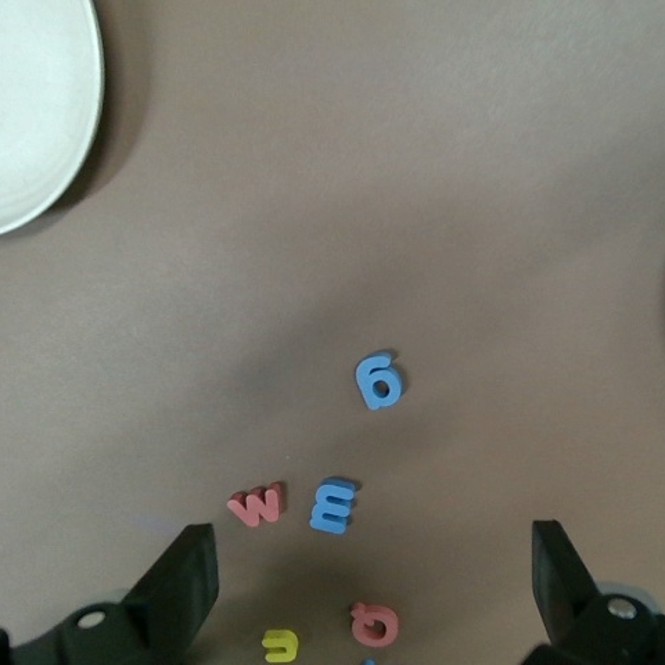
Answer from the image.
Looking down the gripper's axis, the fingertips are behind the cream plate at (20,110) by 14.1 cm.
You point straight at the cream plate at (20,110) after moving 19.6 cm to the left and 16.5 cm up.
